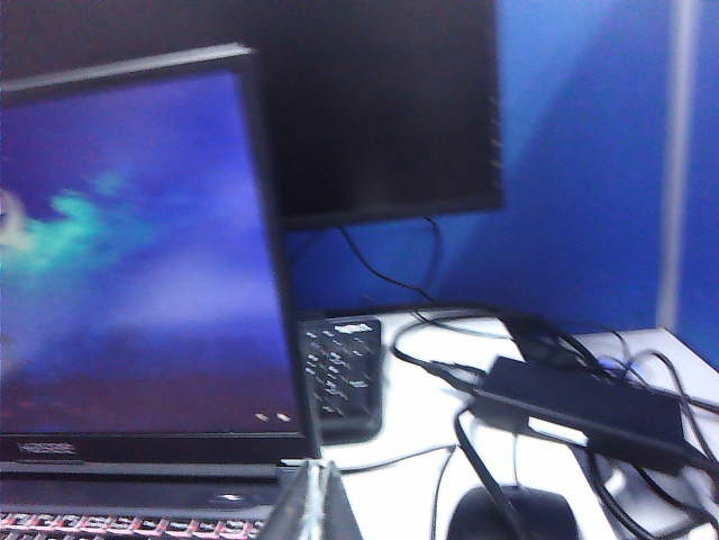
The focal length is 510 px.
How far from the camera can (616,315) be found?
602 mm

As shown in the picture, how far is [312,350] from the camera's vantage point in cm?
44.7

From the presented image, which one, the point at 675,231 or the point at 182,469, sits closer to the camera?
the point at 182,469

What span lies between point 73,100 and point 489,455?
1.026ft

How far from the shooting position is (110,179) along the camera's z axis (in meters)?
0.26

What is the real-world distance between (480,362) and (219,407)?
9.46 inches

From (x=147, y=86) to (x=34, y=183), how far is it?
0.286 feet

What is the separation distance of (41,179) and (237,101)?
118 mm

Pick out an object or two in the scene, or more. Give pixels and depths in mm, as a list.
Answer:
- power brick (584, 407): 339 mm
- black keyboard (343, 377): 408 mm

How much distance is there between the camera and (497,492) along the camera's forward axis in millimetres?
245

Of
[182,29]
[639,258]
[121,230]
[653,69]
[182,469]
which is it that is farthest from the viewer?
[639,258]

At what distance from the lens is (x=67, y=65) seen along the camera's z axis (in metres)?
0.41

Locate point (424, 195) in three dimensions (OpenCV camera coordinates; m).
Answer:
(0.048, -0.060, 0.417)

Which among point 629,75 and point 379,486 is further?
point 629,75

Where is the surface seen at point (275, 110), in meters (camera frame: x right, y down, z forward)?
(-0.071, -0.124, 0.404)

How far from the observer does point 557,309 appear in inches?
23.73

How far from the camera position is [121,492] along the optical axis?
1.029ft

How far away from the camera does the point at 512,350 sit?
18.42 inches
